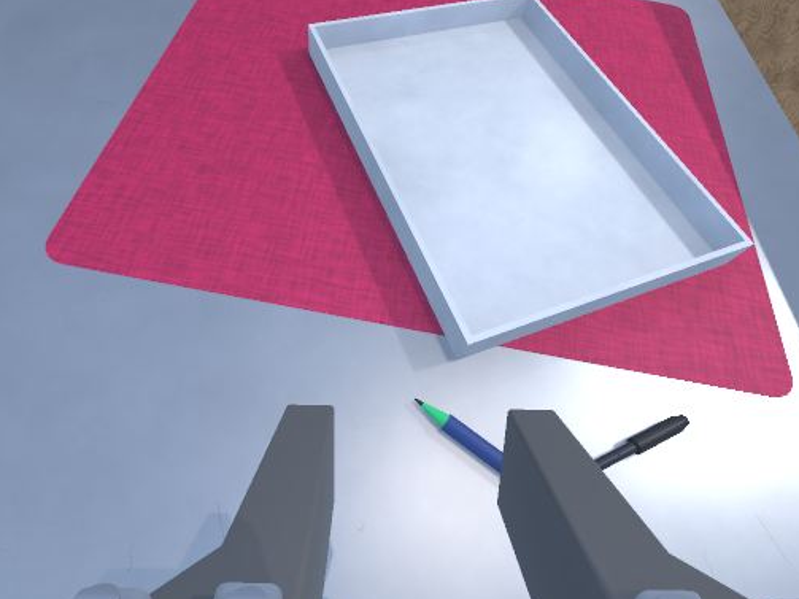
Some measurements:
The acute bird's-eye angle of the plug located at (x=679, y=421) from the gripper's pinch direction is 25 deg.
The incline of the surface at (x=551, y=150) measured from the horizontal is 0 deg.
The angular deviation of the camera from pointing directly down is 28 deg.
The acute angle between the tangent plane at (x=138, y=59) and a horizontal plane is 0 deg.
